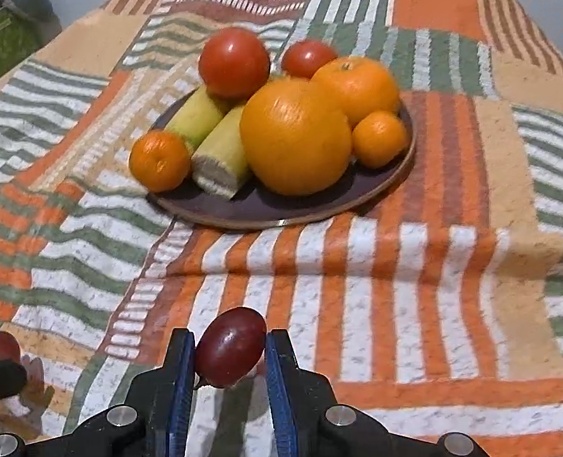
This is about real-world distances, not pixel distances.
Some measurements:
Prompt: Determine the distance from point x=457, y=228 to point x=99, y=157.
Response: ~9.6 inches

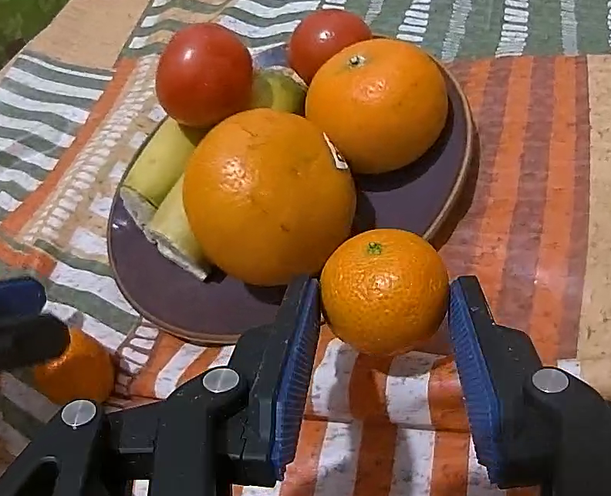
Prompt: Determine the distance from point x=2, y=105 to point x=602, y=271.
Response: ~18.8 inches

